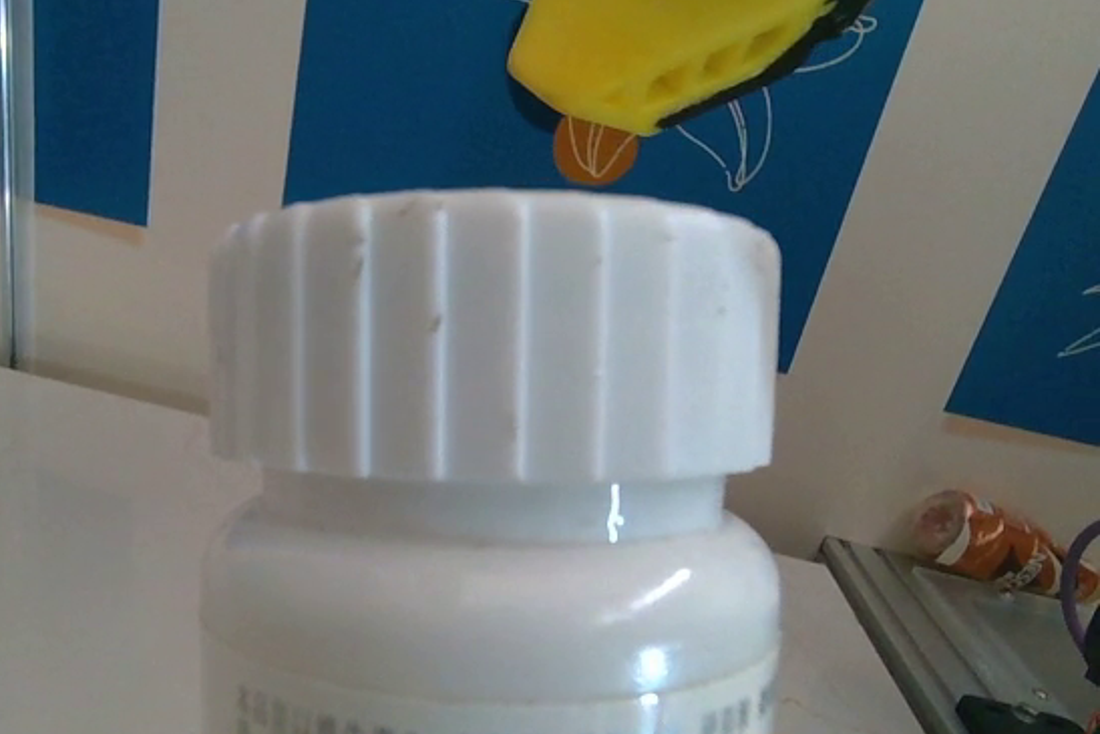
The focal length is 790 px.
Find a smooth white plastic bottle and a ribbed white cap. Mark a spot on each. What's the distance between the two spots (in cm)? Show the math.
Smooth white plastic bottle: at (489, 606), depth ≈ 4.5 cm
Ribbed white cap: at (481, 336), depth ≈ 4.3 cm
Difference in the image plane ≈ 1.5 cm
Depth difference = 4.5 − 4.3 = 0.2 cm
Distance = √(difference in the image plane² + depth difference²) = √(1.5² + 0.2²) = 1.5 cm
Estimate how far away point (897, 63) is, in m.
0.531
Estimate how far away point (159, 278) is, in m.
0.656
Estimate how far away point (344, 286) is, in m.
0.045
